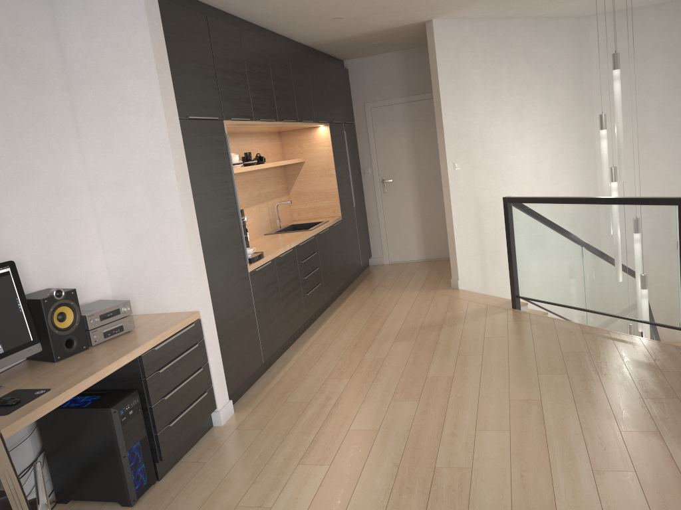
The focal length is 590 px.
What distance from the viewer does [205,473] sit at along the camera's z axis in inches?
124

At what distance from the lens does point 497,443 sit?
304 centimetres

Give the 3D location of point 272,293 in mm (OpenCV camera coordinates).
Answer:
(-533, 302, 4659)

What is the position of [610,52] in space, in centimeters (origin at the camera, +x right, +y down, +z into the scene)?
(310, -233, 676)

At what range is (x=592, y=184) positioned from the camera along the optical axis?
23.1 ft

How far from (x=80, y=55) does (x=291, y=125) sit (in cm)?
242

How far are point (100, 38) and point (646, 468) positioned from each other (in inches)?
142

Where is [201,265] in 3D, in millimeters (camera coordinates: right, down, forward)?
(-854, 68, 3630)

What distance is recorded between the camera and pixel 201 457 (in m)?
3.32

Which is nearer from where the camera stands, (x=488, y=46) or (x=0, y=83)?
(x=0, y=83)

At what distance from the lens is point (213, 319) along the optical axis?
3.71 metres

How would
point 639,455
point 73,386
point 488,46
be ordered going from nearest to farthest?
point 73,386 < point 639,455 < point 488,46

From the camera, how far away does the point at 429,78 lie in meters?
7.34

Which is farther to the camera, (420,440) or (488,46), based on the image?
(488,46)

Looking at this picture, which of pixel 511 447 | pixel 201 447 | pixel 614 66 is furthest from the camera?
pixel 614 66

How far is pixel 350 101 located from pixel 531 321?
395 centimetres

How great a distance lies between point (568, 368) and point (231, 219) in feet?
8.05

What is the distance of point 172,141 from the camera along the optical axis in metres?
3.43

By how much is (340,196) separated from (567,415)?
13.3ft

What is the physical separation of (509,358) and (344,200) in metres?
3.30

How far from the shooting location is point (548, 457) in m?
2.85

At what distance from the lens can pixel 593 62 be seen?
6.83 meters

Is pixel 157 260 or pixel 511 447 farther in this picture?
pixel 157 260
